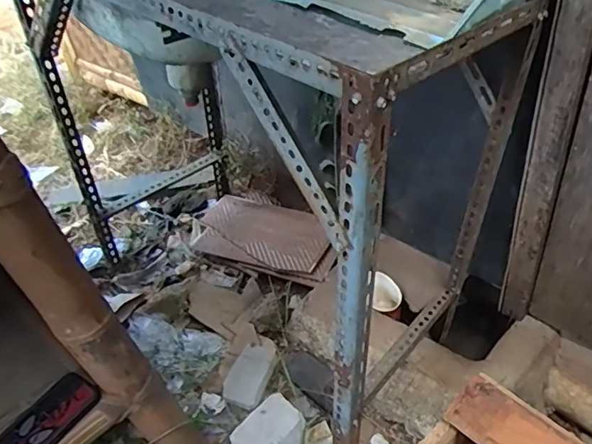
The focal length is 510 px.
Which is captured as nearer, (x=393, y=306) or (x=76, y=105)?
(x=393, y=306)

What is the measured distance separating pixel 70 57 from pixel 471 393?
6.751 feet

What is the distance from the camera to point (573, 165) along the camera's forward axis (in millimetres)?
790

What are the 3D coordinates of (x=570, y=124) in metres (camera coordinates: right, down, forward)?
(0.420, -0.150, 0.733)

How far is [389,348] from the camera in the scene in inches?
39.24

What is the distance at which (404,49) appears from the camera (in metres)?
0.582

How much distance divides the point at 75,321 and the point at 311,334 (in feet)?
1.745

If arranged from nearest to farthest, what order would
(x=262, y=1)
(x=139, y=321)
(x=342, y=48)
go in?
1. (x=342, y=48)
2. (x=262, y=1)
3. (x=139, y=321)

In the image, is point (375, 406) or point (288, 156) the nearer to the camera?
point (288, 156)

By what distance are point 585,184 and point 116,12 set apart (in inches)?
31.88

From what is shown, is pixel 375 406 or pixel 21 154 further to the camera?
pixel 21 154

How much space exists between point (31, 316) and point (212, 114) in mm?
731

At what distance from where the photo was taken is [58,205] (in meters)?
1.688

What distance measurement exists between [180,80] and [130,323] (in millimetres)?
581

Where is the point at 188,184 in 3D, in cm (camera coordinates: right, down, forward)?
(-33.1, -11.7, 162.9)

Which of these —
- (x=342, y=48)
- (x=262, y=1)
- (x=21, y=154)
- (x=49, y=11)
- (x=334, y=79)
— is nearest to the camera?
(x=334, y=79)

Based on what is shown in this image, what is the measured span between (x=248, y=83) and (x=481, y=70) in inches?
16.92

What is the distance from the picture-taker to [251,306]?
4.114ft

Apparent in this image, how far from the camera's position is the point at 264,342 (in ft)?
3.869

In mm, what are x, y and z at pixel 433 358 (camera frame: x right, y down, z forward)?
(276, 274, 987)

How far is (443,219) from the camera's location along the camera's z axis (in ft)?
3.721

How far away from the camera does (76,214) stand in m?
1.640

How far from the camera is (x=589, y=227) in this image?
81.8 cm
